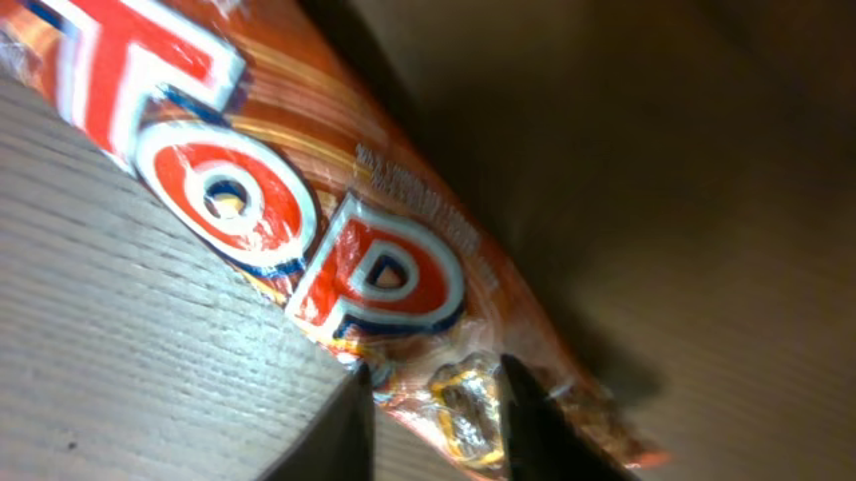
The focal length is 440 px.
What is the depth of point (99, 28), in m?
0.070
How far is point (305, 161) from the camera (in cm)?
7.7
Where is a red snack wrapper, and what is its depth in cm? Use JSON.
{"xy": [206, 87], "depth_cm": 7.2}
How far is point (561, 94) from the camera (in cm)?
9.0
